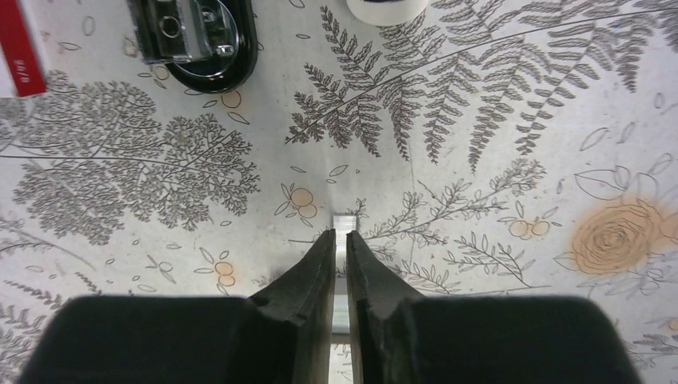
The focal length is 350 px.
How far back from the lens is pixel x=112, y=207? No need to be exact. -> 17 cm.
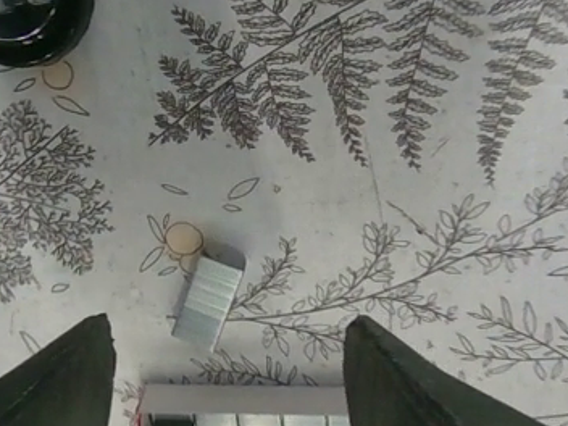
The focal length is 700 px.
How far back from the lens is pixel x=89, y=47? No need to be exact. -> 17 cm.
